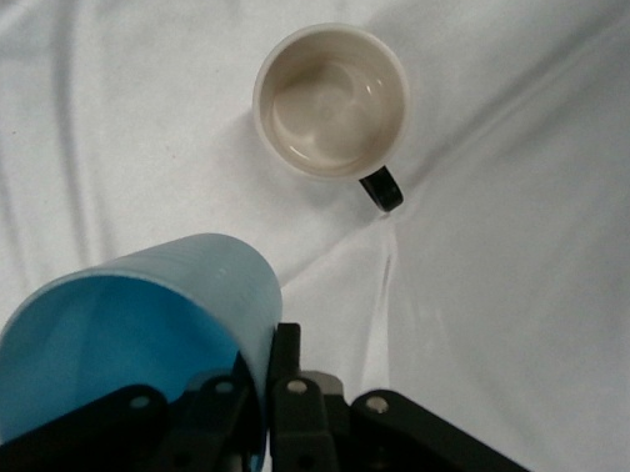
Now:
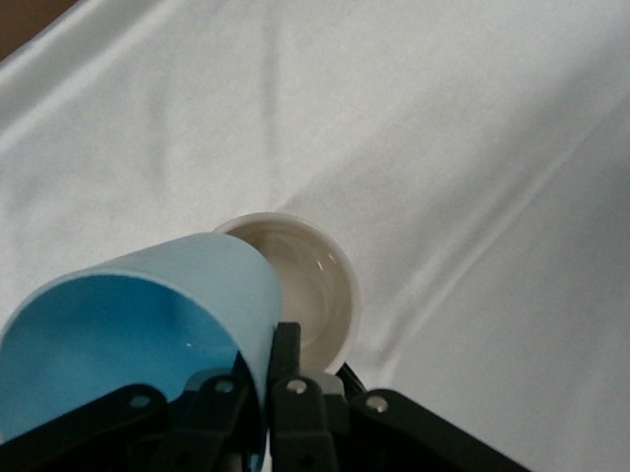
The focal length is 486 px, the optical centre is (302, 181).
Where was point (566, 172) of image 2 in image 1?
[615, 40]
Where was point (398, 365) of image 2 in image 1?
[426, 190]
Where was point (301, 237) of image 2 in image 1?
[359, 65]
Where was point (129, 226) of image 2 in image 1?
[204, 39]
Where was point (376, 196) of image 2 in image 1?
[432, 39]
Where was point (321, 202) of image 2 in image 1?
[380, 39]
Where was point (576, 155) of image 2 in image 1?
[629, 24]
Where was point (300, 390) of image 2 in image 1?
on the gripper
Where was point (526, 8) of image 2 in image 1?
out of view
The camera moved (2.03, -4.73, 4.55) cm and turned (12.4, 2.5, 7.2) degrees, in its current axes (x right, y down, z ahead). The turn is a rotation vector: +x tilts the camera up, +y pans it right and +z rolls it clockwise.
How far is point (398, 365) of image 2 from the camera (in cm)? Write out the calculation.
In image 1: (426, 190)
Lens distortion: small
Corrected for the turn = (426, 190) rotated by (-12.4, -2.5, -7.2) degrees = (413, 282)
Disparity in y = 282 - 365 = -83 px
Pixels from centre = 282 - 181 = 101 px
Depth = (focal length × move down - pixels from centre × move ahead) / disparity = (486 × (-4.73) - 101 × 4.55) / (-83) = (-2298.78 - 459.55) / (-83) = -2758.33 / (-83) = 33.2 cm
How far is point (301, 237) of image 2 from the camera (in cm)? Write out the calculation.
In image 1: (359, 65)
Lens distortion: small
Corrected for the turn = (359, 65) rotated by (-12.4, -2.5, -7.2) degrees = (328, 168)
Disparity in y = 168 - 237 = -69 px
Pixels from centre = 168 - 181 = -13 px
Depth = (focal length × move down - pixels from centre × move ahead) / disparity = (486 × (-4.73) - (-13) × 4.55) / (-69) = (-2298.78 - (-59.15)) / (-69) = -2239.63 / (-69) = 32.5 cm
